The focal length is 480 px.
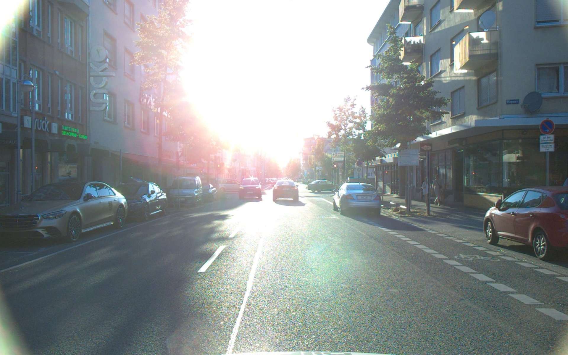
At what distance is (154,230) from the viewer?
46.0 ft

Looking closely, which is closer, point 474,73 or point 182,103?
point 182,103

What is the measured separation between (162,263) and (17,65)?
1217cm

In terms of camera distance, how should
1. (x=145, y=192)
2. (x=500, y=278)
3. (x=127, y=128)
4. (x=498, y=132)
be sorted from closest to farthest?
(x=500, y=278) → (x=145, y=192) → (x=498, y=132) → (x=127, y=128)

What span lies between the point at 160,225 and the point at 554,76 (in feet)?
73.2

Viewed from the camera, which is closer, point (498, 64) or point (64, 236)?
point (64, 236)

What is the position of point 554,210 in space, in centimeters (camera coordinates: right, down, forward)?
(536, 69, 963)

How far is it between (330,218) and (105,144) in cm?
1443

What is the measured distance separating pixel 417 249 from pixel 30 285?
7531 mm

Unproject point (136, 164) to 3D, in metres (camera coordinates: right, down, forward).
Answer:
(-10.18, -0.67, 32.03)

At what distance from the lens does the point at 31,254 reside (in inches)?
406

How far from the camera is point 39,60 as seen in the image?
19.2 meters

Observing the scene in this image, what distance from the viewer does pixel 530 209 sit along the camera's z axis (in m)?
10.5

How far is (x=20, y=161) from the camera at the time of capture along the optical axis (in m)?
17.5

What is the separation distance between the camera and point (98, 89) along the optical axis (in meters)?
25.2

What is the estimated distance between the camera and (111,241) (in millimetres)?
11932

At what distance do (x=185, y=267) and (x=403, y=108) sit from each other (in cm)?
1650

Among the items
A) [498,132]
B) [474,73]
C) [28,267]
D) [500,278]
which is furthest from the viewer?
[474,73]

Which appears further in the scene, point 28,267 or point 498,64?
point 498,64

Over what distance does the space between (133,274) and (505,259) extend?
7152 mm

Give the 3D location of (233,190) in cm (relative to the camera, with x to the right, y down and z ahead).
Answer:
(-638, 174, 5499)

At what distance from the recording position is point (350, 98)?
45.1m

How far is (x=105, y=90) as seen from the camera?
23.8 metres
